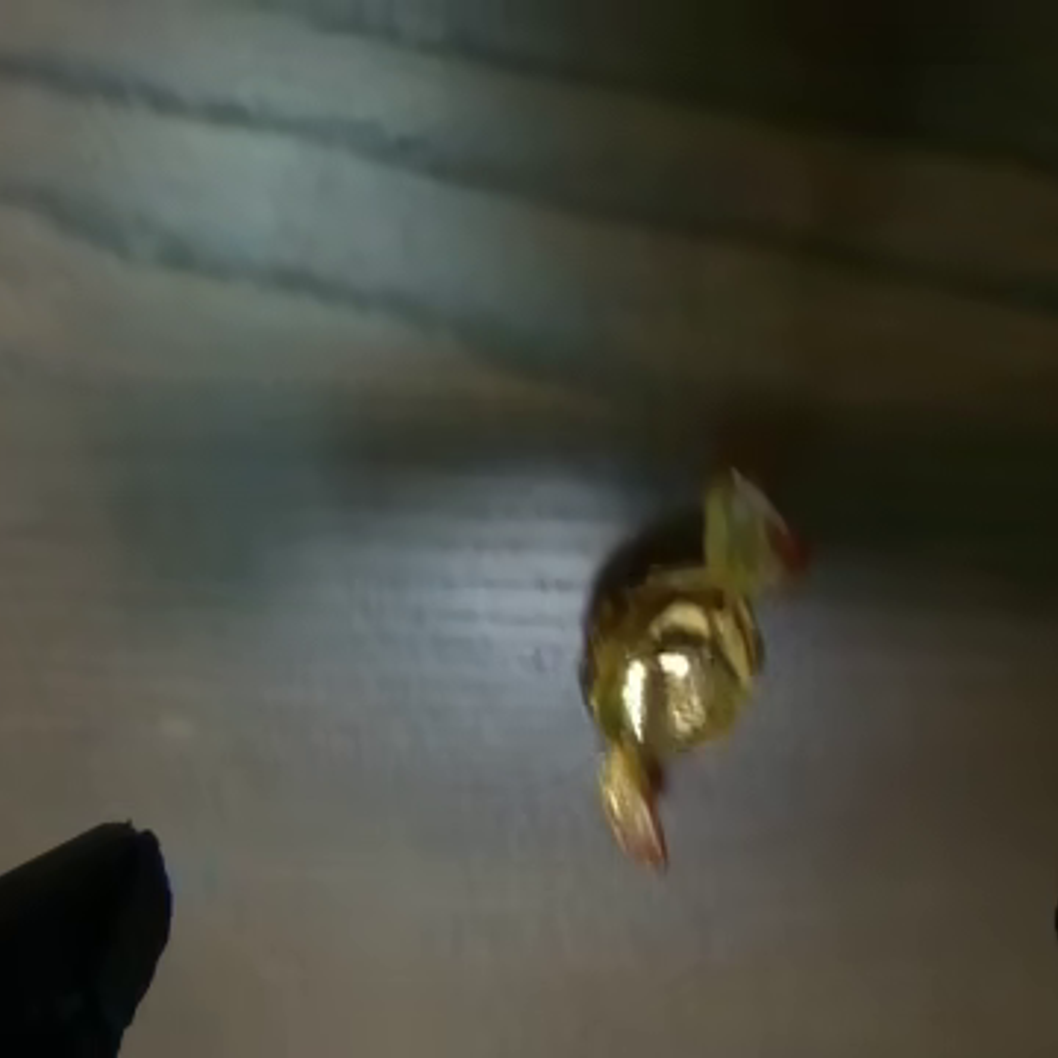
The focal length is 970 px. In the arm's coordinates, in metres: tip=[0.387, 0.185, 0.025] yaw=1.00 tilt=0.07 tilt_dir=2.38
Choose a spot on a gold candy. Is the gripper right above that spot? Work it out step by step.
Gold candy: pixel (674, 674)
Where the gripper would land: (626, 715)
Error right in the picture ≈ 0.006 m
Error up in the picture ≈ 0.006 m
Picture right, in the arm's axes = (cos(yaw), sin(yaw)) = (cos(1.00), sin(1.00)) = (0.540, 0.841)
Picture up, in the arm's axes = (-sin(yaw), cos(yaw)) = (-0.841, 0.540)
Move = error right × picture right + error up × picture up = 0.006 × (0.540, 0.841) + 0.006 × (-0.841, 0.540) = (-0.002, 0.008) m
Target = tip + move = (0.387, 0.185) + (-0.002, 0.008) = (0.385, 0.193) m
Distance to move = √((-0.002)² + 0.008²) = 0.008 m
Lined up (within 0.02 m)? 0.008 < 0.02, so yes
